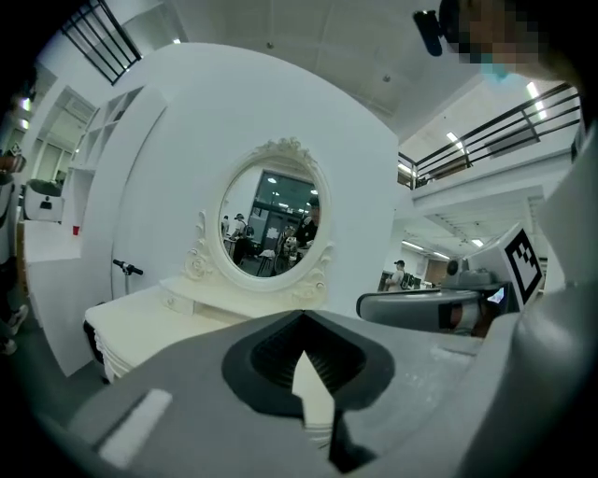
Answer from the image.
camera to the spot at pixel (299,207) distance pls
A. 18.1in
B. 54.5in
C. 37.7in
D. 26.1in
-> D
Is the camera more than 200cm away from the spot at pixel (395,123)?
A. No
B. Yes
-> B
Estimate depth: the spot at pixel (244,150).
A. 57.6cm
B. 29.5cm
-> A
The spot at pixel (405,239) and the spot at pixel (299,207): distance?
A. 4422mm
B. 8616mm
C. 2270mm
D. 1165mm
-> A
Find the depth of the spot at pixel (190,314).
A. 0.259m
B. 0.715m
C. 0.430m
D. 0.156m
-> C
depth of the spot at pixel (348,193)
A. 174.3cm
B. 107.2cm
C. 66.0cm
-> C
